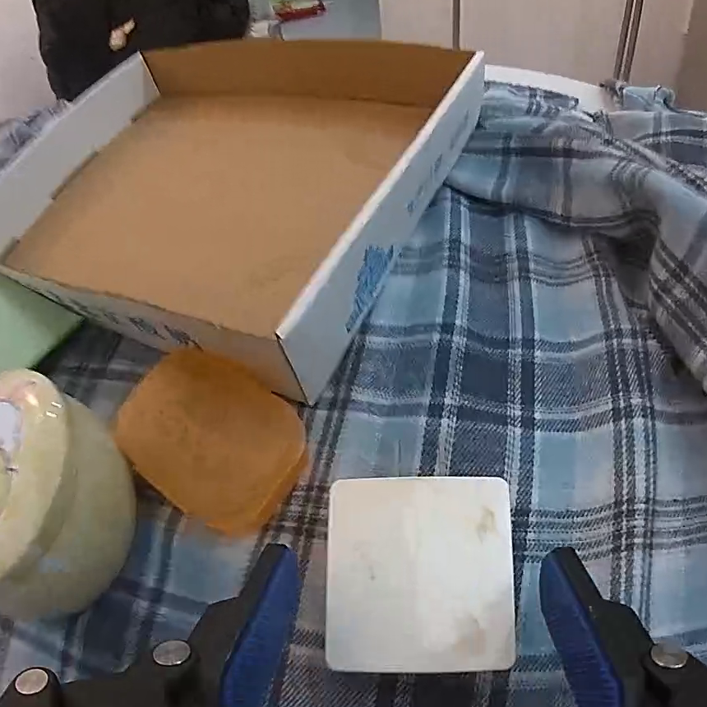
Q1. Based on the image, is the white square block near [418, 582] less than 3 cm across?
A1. no

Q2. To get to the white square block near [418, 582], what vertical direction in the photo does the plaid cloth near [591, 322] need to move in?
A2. down

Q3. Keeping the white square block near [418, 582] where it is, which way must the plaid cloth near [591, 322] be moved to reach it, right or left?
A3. left

